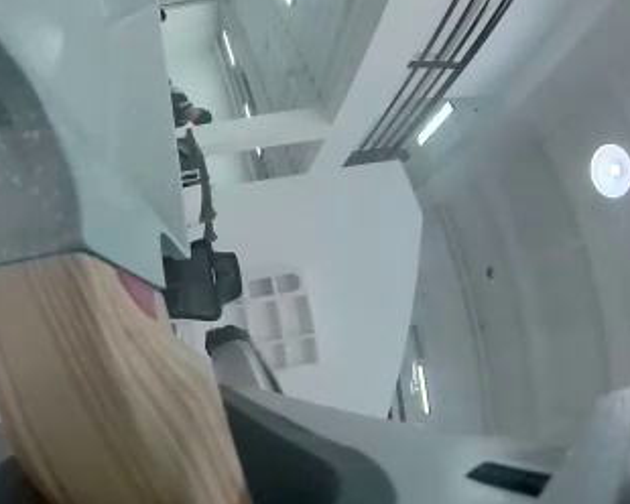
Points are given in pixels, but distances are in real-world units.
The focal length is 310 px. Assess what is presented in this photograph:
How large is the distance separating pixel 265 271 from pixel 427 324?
4.138 m

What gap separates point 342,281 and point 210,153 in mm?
1977

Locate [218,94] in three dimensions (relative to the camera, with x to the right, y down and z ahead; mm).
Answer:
(-1475, -2706, 4670)

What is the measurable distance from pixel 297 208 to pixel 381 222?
3.511 feet

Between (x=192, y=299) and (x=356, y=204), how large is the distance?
2629 mm

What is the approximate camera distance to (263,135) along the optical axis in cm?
275.9

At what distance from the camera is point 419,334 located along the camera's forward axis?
20.804ft

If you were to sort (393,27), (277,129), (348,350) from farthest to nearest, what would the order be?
(348,350) → (277,129) → (393,27)

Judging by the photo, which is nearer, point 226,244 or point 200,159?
point 200,159

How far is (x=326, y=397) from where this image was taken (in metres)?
3.183

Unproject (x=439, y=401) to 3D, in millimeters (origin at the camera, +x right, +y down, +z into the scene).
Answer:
(2500, 2764, 5922)

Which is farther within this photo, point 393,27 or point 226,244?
point 226,244

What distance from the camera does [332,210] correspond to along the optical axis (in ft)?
12.386

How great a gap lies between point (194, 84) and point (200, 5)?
1612 mm

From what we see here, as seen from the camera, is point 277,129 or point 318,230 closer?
point 277,129

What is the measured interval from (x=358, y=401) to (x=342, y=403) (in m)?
0.196

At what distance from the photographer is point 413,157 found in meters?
5.138

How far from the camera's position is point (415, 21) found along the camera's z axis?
77.04 inches

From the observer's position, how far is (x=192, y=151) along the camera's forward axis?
2019 millimetres

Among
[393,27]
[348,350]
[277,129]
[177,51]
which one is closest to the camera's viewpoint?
[393,27]

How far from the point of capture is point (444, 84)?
10.360 feet

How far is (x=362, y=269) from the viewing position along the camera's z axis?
3.707 meters

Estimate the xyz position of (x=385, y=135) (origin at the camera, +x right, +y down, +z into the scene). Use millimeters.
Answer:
(932, -1425, 3911)
